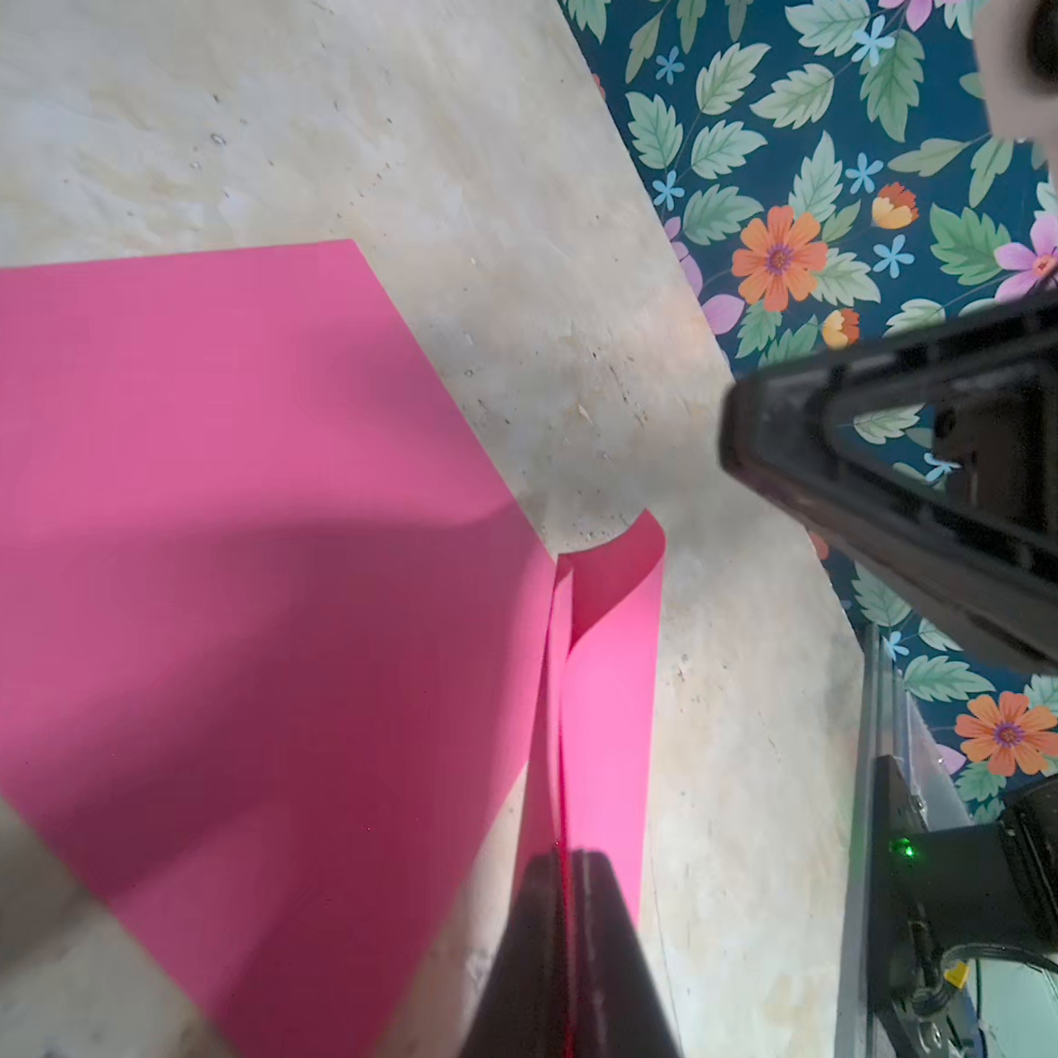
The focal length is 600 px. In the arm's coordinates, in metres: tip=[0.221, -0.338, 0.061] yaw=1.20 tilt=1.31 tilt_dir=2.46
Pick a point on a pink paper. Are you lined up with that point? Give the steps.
Pink paper: at (135, 495)
Where the gripper would land if lowered vertically: (384, 923)
Gap right in the image: about -0.072 m
Gap up in the image: about 0.056 m
Image right, in the arm's axes = (cos(yaw), sin(yaw)) = (cos(1.20), sin(1.20)) = (0.362, 0.932)
Image up, in the arm's axes = (-sin(yaw), cos(yaw)) = (-0.932, 0.362)
Move = gap right * image right + gap up * image up = -0.072 * (0.362, 0.932) + 0.056 * (-0.932, 0.362) = (-0.078, -0.047) m
Target = tip + move = (0.221, -0.338) + (-0.078, -0.047) = (0.143, -0.385) m
Length of the move = sqrt((-0.078)^2 + (-0.047)^2) = 0.091 m
Lined up (within 0.02 m)? 0.091 >= 0.02, so no
